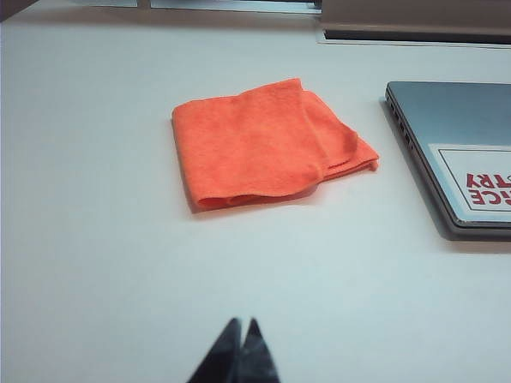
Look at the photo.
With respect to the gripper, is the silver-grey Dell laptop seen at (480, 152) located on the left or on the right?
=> right
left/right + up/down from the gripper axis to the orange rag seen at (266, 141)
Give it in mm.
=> left 7, down 63
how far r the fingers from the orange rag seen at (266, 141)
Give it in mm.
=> 268
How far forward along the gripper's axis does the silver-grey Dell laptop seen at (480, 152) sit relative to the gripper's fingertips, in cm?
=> 24.4
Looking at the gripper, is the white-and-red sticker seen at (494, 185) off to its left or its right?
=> right
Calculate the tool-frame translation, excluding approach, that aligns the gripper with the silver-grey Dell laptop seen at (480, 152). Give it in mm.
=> right 179, down 65
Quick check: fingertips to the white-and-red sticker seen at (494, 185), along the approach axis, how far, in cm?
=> 19.8
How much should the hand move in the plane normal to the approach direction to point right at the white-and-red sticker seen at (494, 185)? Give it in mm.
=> right 171, down 72
